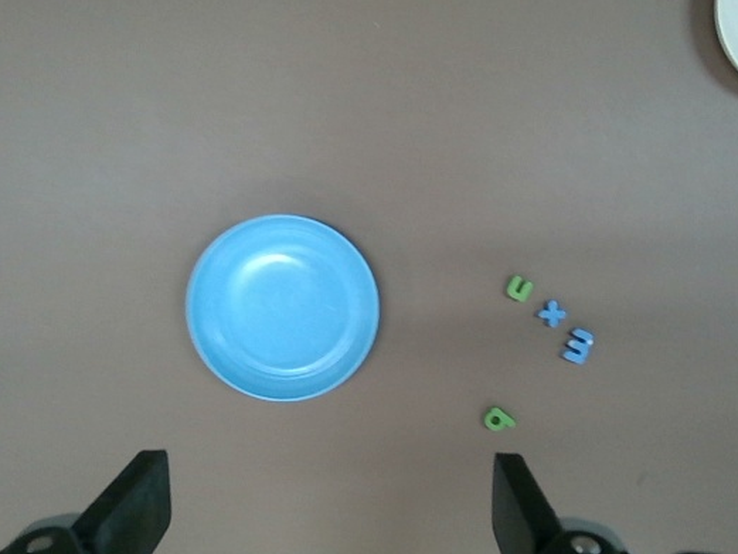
Measured from the fingertips, the blue plate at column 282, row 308 is 0.441 m away.
